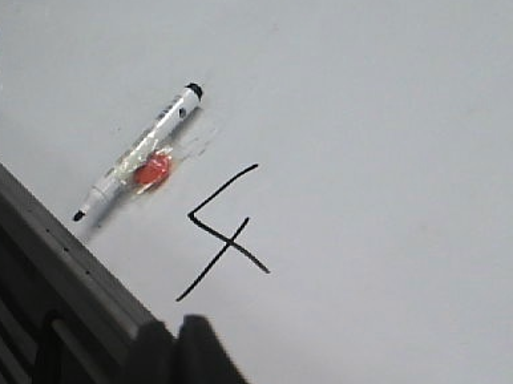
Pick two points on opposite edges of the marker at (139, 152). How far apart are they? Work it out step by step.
True span ≈ 12.9 cm
Opposite edges: (76, 220), (199, 88)
Span in pixels = √((199 − 76)² + (220 − 88)²) = 180 px
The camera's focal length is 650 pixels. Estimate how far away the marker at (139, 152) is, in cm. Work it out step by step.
Distance = focal length × true span / span in pixels = 650 × 12.9 / 180 = 46.6 cm
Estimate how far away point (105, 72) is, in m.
0.563
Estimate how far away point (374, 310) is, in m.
0.320
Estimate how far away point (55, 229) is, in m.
0.467
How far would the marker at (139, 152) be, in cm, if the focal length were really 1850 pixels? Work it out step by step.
Distance = focal length × true span / span in pixels = 1850 × 12.9 / 180 = 132.6 cm
